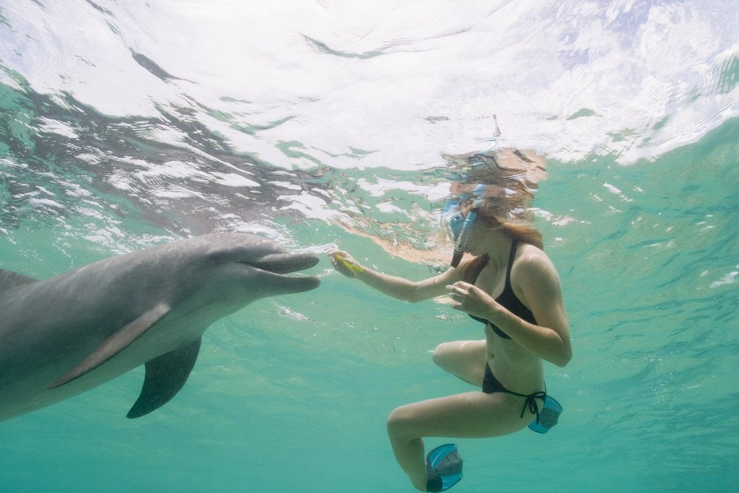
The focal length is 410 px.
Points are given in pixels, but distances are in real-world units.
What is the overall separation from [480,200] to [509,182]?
607 mm

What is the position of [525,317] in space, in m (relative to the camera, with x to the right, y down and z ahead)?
(1.32, 0.60, 3.53)

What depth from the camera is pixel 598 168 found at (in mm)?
8109

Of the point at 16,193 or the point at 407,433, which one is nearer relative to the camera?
the point at 407,433

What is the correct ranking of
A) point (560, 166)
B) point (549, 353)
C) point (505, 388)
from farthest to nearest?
point (560, 166)
point (505, 388)
point (549, 353)

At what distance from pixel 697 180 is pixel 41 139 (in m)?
13.1

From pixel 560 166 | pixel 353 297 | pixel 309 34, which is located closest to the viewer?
pixel 309 34

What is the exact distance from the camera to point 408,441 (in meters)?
3.51

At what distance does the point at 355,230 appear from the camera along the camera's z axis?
1067cm

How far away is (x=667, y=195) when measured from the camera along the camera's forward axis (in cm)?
893

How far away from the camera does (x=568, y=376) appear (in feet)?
64.2

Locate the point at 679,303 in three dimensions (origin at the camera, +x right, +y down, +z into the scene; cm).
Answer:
(1001, 184, 1340)

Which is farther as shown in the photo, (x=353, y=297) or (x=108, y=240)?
(x=353, y=297)

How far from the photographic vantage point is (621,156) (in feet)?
25.7

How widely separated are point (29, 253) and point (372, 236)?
36.3 feet

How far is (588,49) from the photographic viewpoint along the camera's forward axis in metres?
5.73

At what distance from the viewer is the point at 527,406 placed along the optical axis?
3.69 metres

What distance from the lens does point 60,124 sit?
758cm

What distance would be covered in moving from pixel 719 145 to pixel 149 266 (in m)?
9.58

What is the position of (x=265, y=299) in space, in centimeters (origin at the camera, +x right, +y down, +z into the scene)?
(-364, 187, 1449)

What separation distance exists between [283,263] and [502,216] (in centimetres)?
248

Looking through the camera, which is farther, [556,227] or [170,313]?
[556,227]

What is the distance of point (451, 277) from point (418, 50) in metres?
3.24
